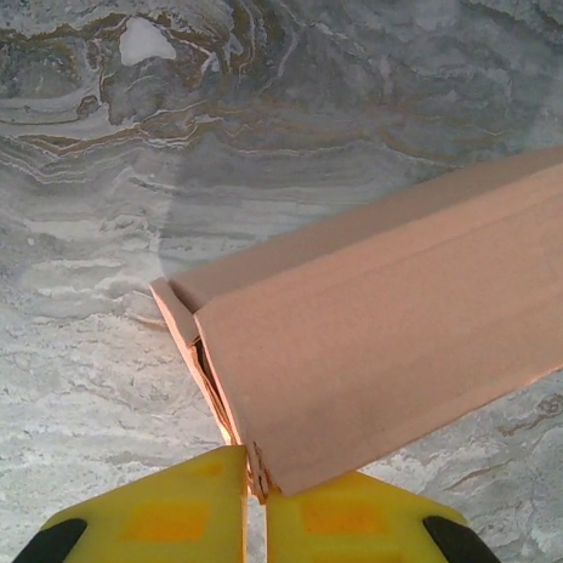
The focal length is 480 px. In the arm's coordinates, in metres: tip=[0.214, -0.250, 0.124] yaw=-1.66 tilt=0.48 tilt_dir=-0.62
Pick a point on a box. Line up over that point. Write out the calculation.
Box: pixel (398, 340)
Where the gripper would land: (186, 367)
Error right in the picture ≈ 0.035 m
Error up in the picture ≈ 0.023 m
Picture right, in the arm's axes = (cos(yaw), sin(yaw)) = (cos(-1.66), sin(-1.66)) = (-0.089, -0.996)
Picture up, in the arm's axes = (-sin(yaw), cos(yaw)) = (0.996, -0.089)
Move = error right × picture right + error up × picture up = 0.035 × (-0.089, -0.996) + 0.023 × (0.996, -0.089) = (0.020, -0.037) m
Goal = tip + move = (0.214, -0.250) + (0.020, -0.037) = (0.234, -0.287) m
Length of the move = √(0.020² + (-0.037)²) = 0.042 m
Lined up to begin with (within 0.02 m)? 0.042 ≥ 0.02, so no
